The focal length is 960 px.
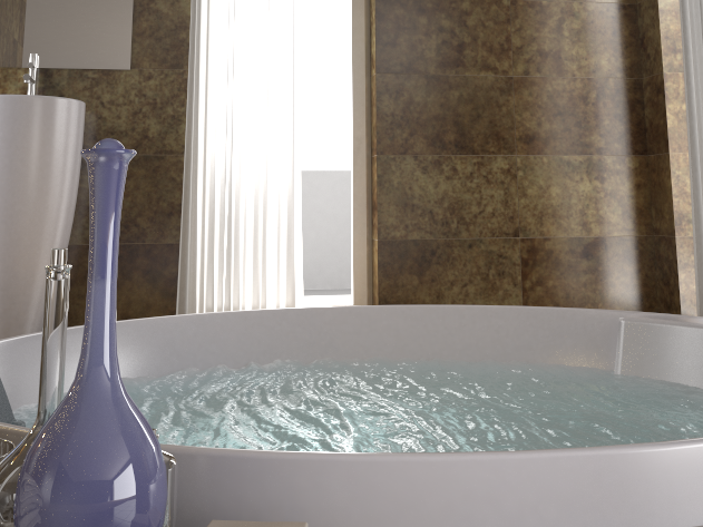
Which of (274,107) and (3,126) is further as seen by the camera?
(274,107)

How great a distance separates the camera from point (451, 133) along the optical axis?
4.25 meters

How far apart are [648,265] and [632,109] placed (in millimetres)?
699

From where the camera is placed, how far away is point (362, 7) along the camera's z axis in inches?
167

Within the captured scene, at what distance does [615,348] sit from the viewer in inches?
100

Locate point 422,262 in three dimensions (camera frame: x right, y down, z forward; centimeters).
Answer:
(30, -1, 425)

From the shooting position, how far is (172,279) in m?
4.07

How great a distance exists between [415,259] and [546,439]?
2474mm

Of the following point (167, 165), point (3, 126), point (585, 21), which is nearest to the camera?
point (3, 126)

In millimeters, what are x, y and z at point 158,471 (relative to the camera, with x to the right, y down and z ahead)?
(-176, 183, 968)

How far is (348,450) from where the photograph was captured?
66.5 inches

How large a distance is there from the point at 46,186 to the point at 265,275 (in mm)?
970

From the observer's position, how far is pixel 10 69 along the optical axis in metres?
3.91

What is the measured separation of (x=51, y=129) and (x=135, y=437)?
284 centimetres

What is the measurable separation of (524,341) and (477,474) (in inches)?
64.0

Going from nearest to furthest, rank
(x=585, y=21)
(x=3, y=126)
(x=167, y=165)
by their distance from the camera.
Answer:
(x=3, y=126), (x=167, y=165), (x=585, y=21)

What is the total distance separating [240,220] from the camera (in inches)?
160

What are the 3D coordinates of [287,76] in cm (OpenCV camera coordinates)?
(-27, -78, 406)

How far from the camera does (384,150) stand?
4.20 meters

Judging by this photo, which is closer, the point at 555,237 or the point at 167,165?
the point at 167,165

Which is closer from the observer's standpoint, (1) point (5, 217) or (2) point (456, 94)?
(1) point (5, 217)

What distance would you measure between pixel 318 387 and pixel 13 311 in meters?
1.75

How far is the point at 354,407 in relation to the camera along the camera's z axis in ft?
6.76
